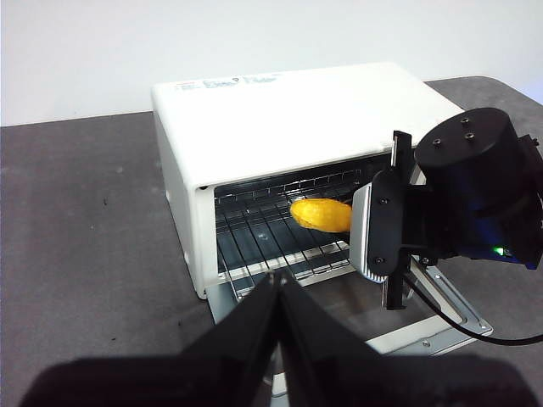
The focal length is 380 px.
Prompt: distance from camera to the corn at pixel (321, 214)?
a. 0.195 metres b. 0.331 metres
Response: b

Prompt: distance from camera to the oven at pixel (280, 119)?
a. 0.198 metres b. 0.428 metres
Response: b

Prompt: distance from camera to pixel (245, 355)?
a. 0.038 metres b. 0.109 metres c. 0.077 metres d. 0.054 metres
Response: c

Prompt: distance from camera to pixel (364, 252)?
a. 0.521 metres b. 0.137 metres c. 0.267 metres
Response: c

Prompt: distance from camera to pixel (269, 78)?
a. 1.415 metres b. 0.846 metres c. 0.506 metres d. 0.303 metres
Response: c

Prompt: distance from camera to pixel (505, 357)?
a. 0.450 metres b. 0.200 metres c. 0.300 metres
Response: a

